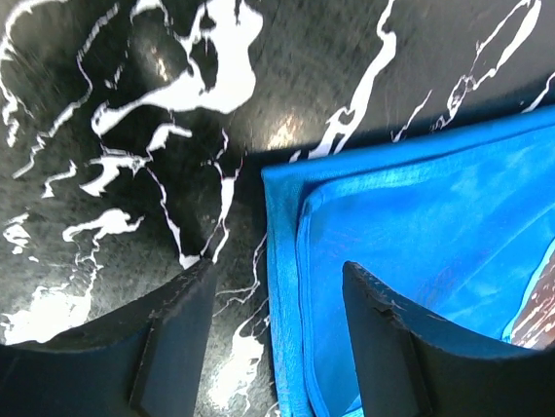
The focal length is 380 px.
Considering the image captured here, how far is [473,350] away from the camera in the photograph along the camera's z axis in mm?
62

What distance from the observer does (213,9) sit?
0.104 m

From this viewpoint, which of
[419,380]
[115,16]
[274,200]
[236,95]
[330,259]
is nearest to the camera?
[419,380]

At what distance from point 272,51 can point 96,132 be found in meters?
0.057

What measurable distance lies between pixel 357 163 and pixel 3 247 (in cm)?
12.1

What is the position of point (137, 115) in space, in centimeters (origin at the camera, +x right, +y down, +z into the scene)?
(-4.0, -2.7, 11.0)

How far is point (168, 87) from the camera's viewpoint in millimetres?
109

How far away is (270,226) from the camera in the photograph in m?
0.146

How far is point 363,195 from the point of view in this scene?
157mm

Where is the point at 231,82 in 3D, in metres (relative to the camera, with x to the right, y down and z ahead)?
(-0.014, -0.038, 0.116)

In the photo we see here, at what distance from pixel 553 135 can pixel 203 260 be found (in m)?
0.184

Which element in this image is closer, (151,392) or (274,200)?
(151,392)

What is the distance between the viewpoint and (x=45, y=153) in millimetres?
104

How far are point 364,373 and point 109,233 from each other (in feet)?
0.299

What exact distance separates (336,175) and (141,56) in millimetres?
78

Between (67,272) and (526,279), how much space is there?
11.71 inches

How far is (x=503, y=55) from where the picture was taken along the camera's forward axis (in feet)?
0.524

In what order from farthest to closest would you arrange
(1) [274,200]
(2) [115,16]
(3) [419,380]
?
(1) [274,200], (2) [115,16], (3) [419,380]

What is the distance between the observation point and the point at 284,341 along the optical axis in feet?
0.600

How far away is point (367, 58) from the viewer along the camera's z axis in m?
0.132

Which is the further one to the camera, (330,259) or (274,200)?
(330,259)

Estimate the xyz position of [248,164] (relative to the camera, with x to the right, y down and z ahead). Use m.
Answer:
(-0.010, -0.016, 0.134)

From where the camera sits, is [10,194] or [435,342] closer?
[435,342]
